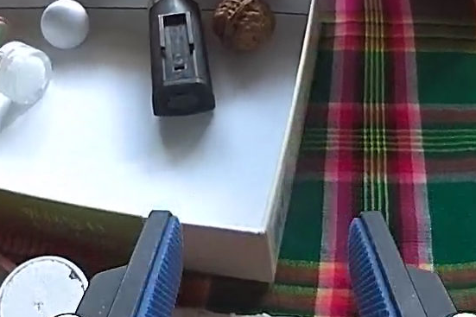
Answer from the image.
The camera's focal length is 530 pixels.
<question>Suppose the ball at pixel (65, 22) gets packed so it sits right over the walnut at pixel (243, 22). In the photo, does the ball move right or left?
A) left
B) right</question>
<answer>B</answer>
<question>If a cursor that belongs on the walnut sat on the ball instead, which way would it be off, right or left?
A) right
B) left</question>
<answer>B</answer>
